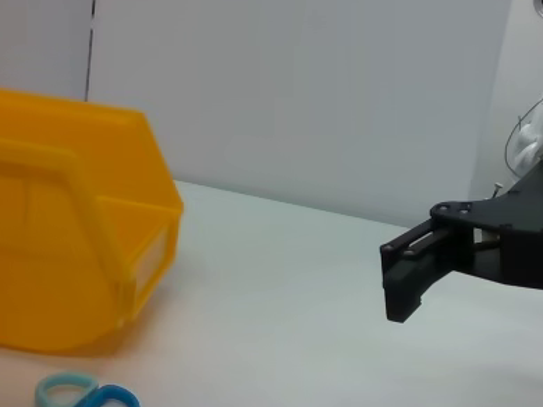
Taking depth into account, the spot at column 132, row 215 and the spot at column 31, row 152 are 13.8 centimetres apart.
Measured in 3D, the distance from the spot at column 326, row 18 to the spot at column 171, row 278 is 33.6 centimetres.
The distance from the spot at column 208, row 298 to the spot at column 479, row 34 is 38.7 centimetres.
The scene depth at the spot at column 171, row 278 is 60.6 centimetres.
Measured from the camera, the closer of the spot at column 326, row 18 and the spot at column 132, row 215 is the spot at column 132, row 215.
